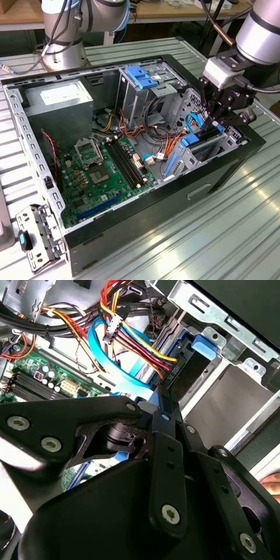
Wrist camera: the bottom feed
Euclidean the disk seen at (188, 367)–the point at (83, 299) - 19.2 cm
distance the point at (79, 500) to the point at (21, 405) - 3.9 cm
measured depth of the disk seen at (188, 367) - 16.1 cm
